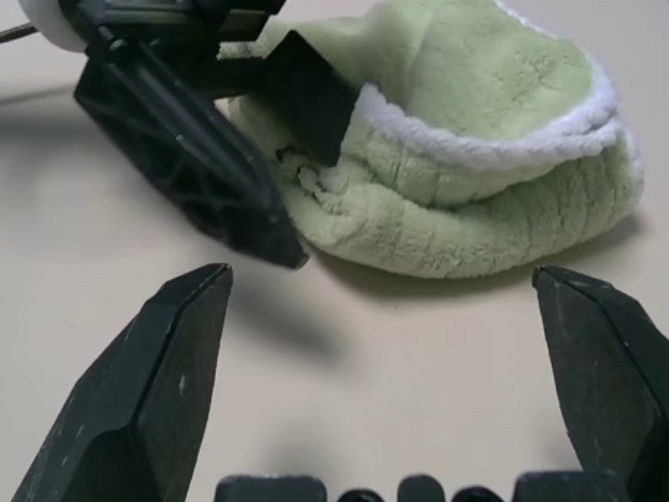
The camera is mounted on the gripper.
I want to know how far the point at (571, 284) is from the camera. approximately 4.2 in
What's the camera's distance to the point at (247, 353)? approximately 7.0 in
Please tell me the depth of the point at (302, 121) as seen from the camera. approximately 8.2 in
From where this photo was taken, how far away is the point at (392, 380)? approximately 6.8 in
How much distance lies between the point at (302, 121) and the point at (376, 442), point to point? approximately 4.4 in
How much farther into the scene does the point at (376, 442) lie than the point at (122, 452)? approximately 3.1 in
